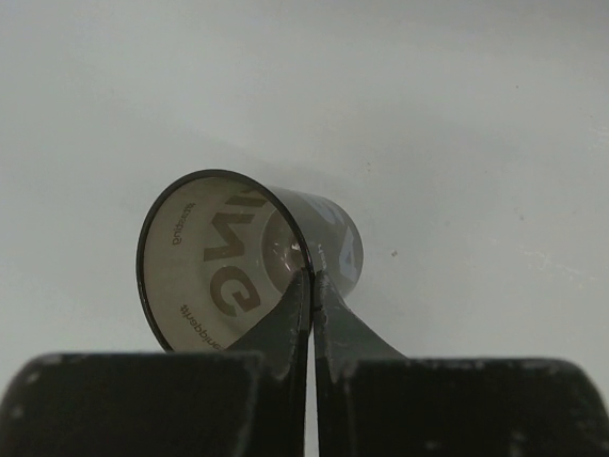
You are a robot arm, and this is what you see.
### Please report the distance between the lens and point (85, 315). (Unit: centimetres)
37.1 cm, roughly.

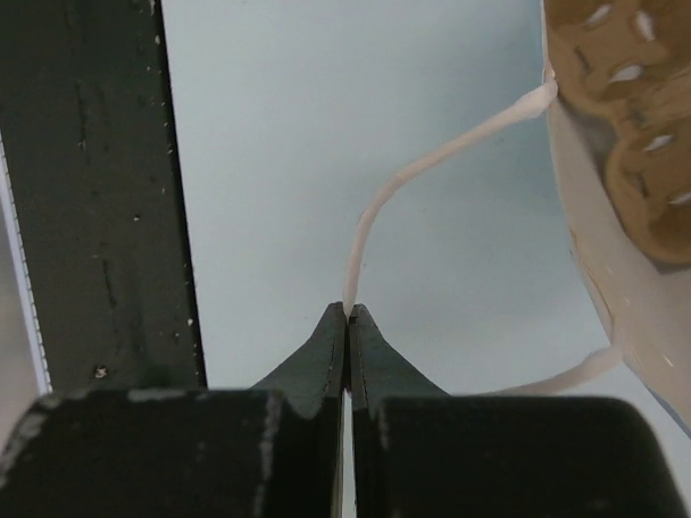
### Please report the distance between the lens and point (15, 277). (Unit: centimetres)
34.4 cm, roughly.

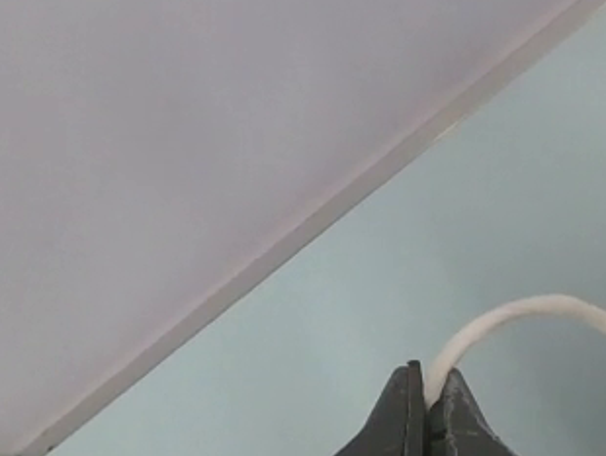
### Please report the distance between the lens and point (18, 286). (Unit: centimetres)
63.0 cm, roughly.

